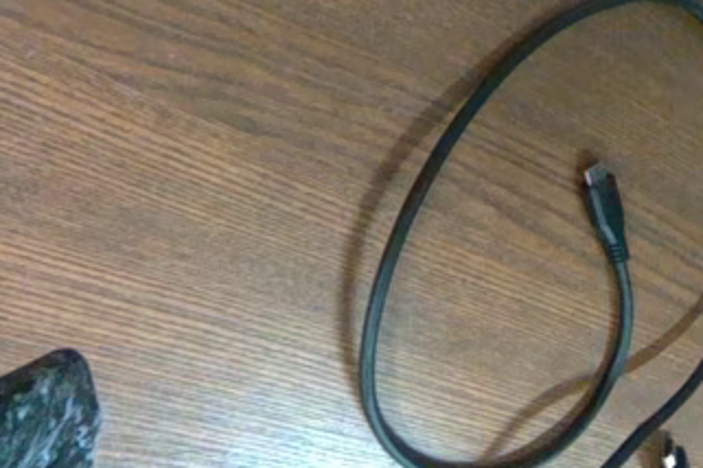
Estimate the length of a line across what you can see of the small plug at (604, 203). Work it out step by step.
True size ≈ 4.4 cm
Endpoints: (595, 164), (619, 260)
Apparent size = √((619 − 595)² + (260 − 164)²) = 99 px
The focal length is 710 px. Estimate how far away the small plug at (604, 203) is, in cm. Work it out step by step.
Depth = focal length × true size / apparent size = 710 × 4.4 / 99 = 31.6 cm
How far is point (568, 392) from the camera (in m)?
0.309
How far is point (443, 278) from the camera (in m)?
0.272
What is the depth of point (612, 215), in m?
0.298
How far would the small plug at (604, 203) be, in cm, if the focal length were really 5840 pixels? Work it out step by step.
Depth = focal length × true size / apparent size = 5840 × 4.4 / 99 = 259.6 cm
